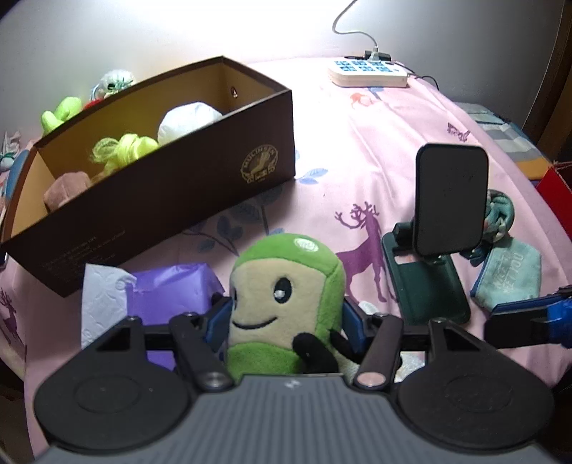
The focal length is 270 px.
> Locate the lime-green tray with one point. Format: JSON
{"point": null}
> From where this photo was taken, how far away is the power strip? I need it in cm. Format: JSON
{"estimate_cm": 45.5}
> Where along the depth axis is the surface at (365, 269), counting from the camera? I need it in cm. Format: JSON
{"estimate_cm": 23.5}
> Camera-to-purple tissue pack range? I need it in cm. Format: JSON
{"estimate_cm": 15.8}
